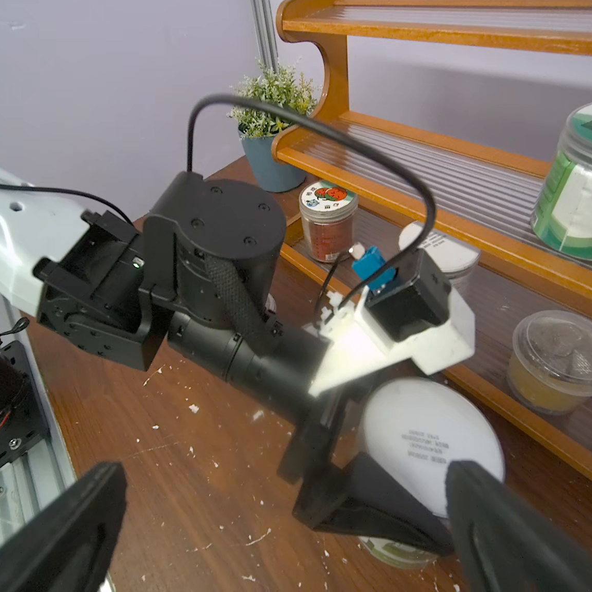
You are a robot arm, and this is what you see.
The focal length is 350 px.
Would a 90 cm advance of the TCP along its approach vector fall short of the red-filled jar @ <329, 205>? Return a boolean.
False

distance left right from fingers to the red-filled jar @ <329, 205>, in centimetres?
Right 7.7 cm

